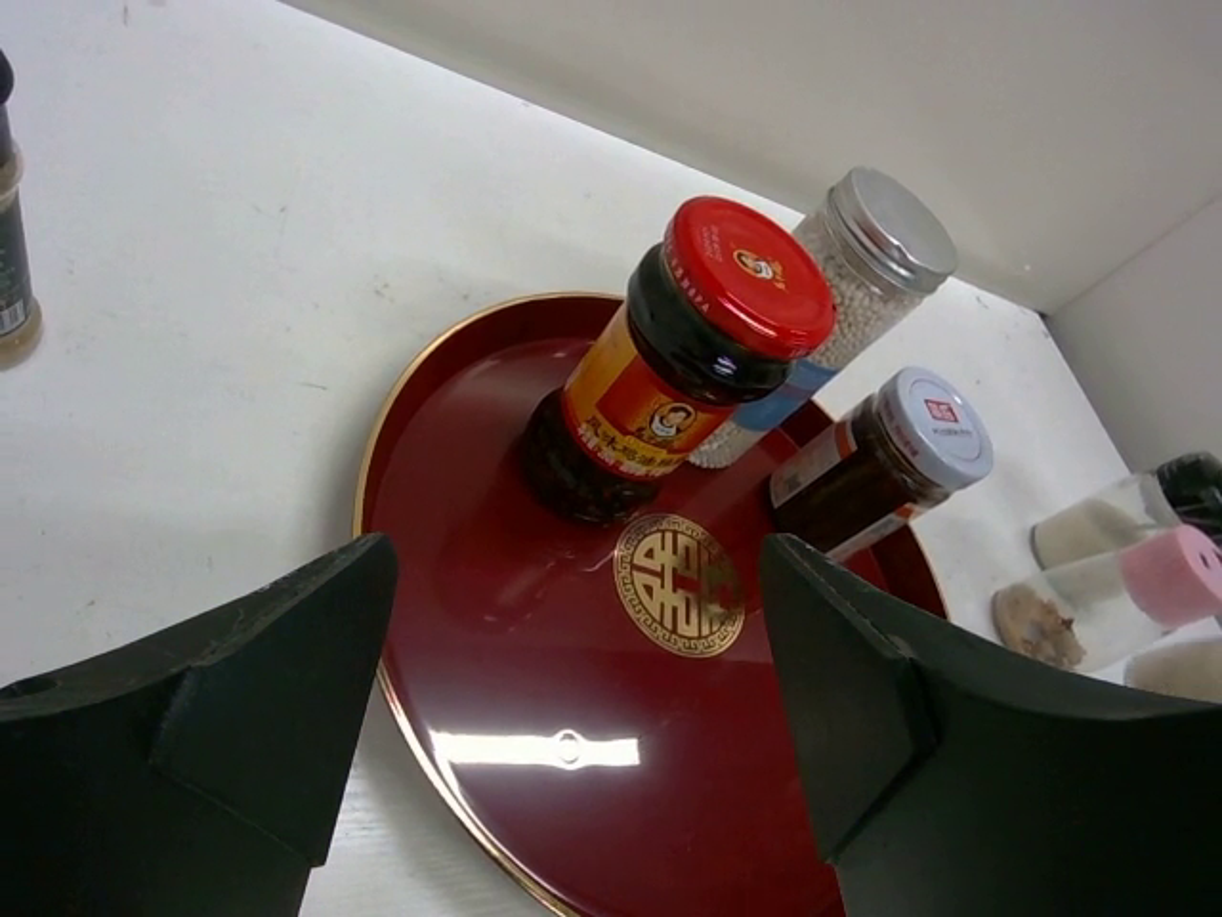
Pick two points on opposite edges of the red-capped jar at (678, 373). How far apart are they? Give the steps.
Real span ~ 13.8 cm
Edge pixels: (573, 516), (784, 230)
Span in the image = sqrt((784 - 573)**2 + (516 - 230)**2) = 355 px
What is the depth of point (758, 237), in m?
0.255
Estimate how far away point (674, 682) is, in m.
0.308
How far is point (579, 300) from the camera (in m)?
0.371
